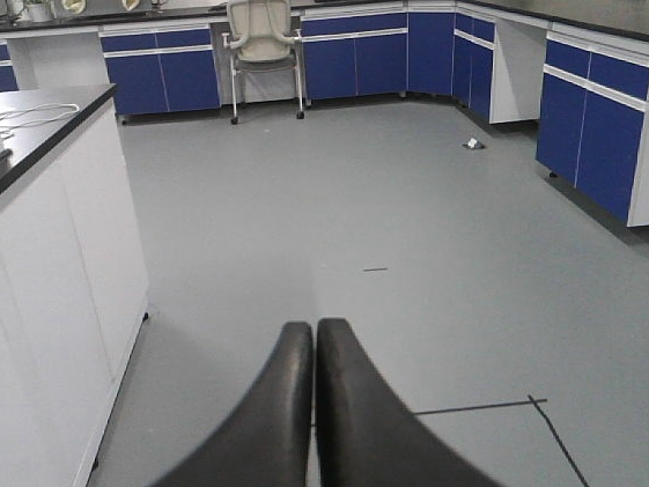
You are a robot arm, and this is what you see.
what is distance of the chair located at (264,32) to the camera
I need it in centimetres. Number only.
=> 398.3
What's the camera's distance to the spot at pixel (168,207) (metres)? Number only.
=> 2.829
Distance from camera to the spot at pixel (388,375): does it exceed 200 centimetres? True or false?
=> false
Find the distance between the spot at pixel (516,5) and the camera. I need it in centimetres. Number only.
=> 307.6
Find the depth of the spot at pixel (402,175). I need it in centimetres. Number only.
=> 302.9
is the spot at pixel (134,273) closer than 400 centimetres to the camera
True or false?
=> true
